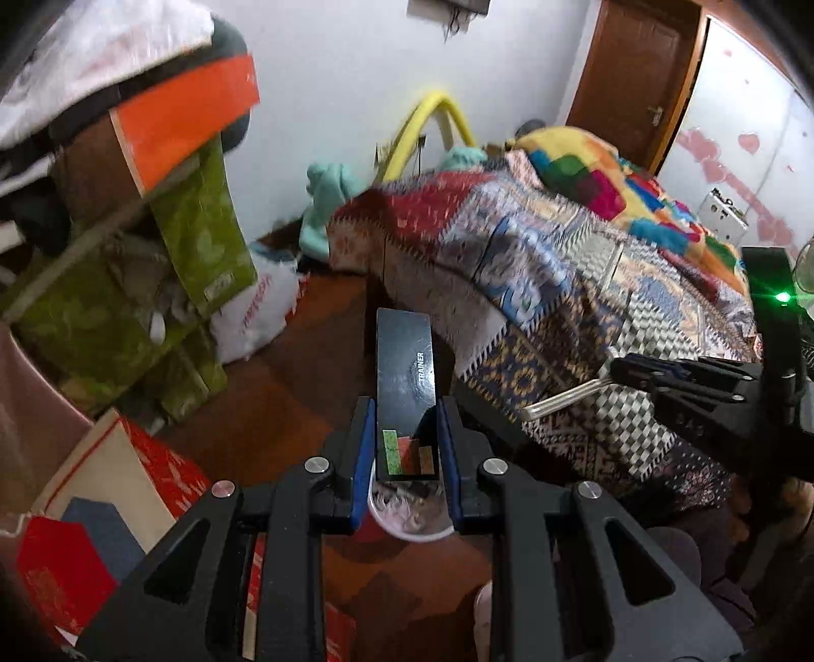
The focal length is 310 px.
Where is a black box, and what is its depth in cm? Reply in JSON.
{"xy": [405, 373], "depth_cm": 12.7}
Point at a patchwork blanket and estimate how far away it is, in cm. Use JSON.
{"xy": [532, 288], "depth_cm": 39.8}
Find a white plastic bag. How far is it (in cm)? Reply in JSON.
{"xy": [253, 318], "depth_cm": 74.3}
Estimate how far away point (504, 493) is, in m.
0.066
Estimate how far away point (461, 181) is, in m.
0.457
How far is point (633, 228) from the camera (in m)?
0.639
